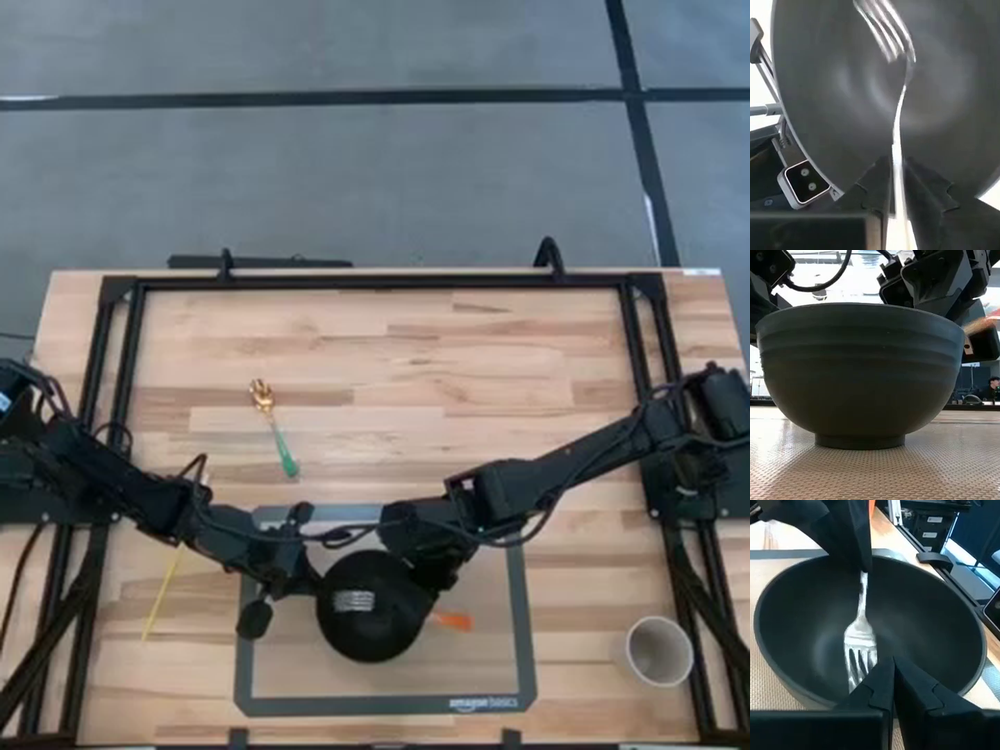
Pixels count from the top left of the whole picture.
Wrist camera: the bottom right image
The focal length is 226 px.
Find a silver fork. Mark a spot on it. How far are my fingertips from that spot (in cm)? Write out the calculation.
Where the fingertips would meet: at (894, 666), depth ≈ 11.0 cm
Silver fork: at (859, 639), depth ≈ 20.3 cm
Forward = object depth - fingertip depth = 20.3 - 11.0 = 9.3 cm
Right of the fingertips ≈ -2.2 cm
Down from the fingertips ≈ -0.8 cm
Distance = sqrt(forward^2 + right^2 + down^2) = sqrt(9.3^2 + (-2.2)^2 + (-0.8)^2) = 9.6 cm
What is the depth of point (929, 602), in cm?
20.6
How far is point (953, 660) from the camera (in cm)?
17.4
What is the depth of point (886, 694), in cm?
6.7
